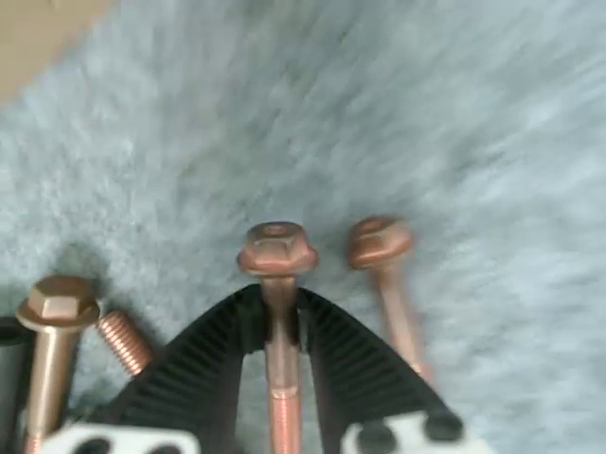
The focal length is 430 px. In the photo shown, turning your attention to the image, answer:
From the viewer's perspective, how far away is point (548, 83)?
125 mm

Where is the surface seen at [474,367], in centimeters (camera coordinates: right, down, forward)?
(5.9, 4.8, 14.6)

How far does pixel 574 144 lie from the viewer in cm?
13.0

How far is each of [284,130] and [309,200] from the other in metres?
0.02

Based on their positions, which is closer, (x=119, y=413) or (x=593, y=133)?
(x=119, y=413)

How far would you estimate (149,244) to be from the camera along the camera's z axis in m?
0.13

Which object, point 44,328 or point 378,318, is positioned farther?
point 378,318

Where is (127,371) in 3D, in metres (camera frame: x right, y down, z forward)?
(-0.056, 0.046, 0.137)

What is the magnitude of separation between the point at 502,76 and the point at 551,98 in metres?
0.02

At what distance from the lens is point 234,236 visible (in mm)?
130

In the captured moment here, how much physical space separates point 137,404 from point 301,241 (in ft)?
0.17

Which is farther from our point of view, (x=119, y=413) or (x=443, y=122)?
(x=443, y=122)

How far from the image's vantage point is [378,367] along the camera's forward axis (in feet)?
0.29

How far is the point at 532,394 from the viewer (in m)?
0.15

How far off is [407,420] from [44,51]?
0.385 ft

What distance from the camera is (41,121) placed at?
11.9cm

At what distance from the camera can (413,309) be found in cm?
13.9

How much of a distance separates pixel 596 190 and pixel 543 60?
4.4cm

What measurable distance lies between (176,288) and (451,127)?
96mm

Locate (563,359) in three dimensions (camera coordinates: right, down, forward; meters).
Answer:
(0.090, 0.046, 0.147)

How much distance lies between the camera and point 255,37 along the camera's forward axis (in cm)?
11.7

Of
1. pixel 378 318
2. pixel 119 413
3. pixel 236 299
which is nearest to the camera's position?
pixel 119 413

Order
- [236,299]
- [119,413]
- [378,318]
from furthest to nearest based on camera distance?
1. [378,318]
2. [236,299]
3. [119,413]
